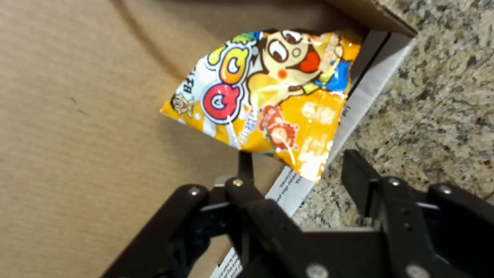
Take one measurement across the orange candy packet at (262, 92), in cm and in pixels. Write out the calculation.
Physical size ≈ 6.5 cm
Opposite edges: (238, 149), (289, 30)
Apparent size = sqrt((289 - 238)^2 + (149 - 30)^2) = 129 px
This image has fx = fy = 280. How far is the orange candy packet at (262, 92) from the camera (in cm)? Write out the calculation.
Depth = focal length * physical size / apparent size = 280 * 6.5 / 129 = 14.1 cm
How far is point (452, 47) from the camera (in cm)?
20.4
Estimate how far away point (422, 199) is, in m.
0.121
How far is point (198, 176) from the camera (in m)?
0.213
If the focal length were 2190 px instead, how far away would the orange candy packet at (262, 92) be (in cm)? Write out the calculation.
Depth = focal length * physical size / apparent size = 2190 * 6.5 / 129 = 110.3 cm
